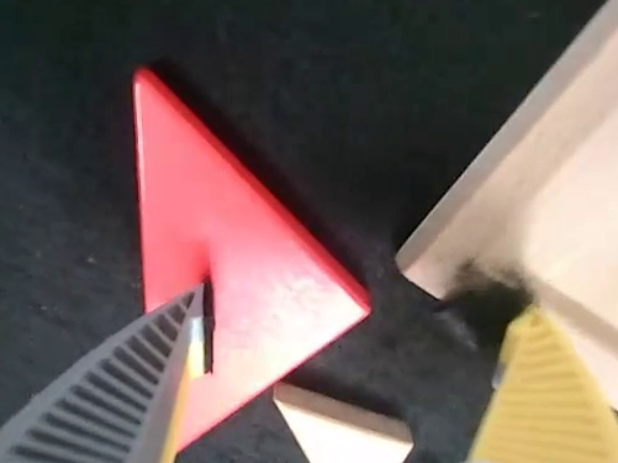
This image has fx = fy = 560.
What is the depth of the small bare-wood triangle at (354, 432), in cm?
13.0
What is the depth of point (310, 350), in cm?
12.4
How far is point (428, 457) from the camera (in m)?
0.135
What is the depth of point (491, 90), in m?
0.106
